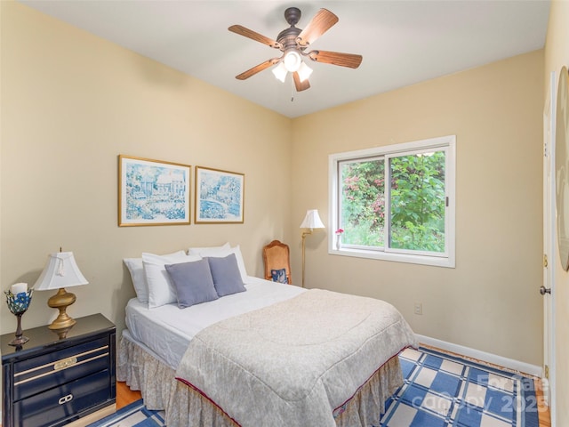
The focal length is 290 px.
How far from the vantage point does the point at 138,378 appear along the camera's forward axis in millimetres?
2246

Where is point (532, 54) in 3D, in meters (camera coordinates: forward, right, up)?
(2.48, 2.13, 1.37)

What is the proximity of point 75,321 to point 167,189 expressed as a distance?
4.27ft

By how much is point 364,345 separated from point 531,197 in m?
2.03

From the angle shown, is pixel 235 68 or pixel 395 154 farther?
pixel 395 154

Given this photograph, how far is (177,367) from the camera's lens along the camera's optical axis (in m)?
1.80

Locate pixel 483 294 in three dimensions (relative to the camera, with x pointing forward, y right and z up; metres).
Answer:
(2.72, 1.88, -0.76)

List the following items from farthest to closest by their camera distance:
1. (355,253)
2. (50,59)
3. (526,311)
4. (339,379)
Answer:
1. (355,253)
2. (526,311)
3. (50,59)
4. (339,379)

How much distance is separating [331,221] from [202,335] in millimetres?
2457

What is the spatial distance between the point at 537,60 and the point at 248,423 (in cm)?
345

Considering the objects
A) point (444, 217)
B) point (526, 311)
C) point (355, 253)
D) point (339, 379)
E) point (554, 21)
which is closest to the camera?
point (339, 379)

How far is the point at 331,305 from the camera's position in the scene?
225cm

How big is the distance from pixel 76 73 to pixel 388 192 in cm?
322

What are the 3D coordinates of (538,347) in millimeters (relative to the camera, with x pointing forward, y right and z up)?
(2461, 2169, -1144)

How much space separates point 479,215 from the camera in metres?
2.74

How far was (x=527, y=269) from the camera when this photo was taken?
2.51 meters

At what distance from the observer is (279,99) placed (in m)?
3.58

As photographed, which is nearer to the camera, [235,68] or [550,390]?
[550,390]

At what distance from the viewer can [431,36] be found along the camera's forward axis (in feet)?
7.54

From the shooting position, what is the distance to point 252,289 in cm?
281

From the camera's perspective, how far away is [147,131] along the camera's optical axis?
2.68 metres

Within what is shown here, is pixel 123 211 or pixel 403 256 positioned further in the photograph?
pixel 403 256

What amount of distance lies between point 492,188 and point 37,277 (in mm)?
3805
